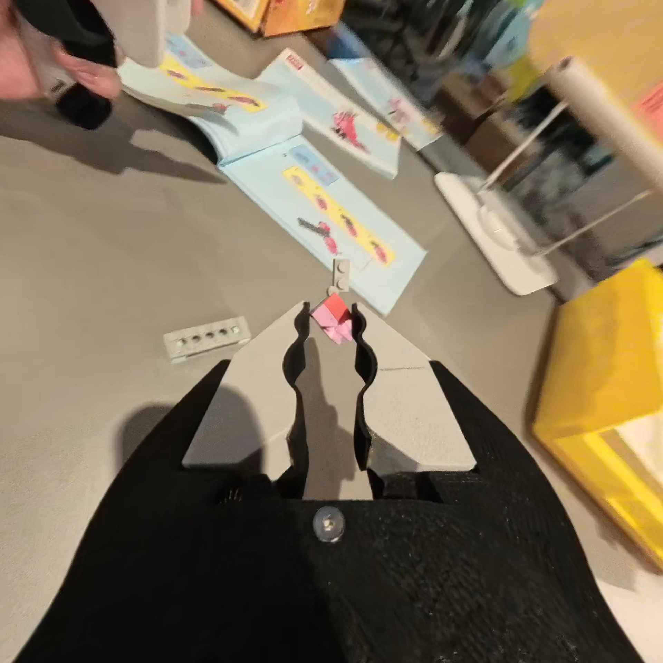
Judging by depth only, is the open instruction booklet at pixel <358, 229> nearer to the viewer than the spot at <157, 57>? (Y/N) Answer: N
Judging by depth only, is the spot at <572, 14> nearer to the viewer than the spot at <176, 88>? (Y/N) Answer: N
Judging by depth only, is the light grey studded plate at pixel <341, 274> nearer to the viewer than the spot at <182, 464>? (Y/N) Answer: N
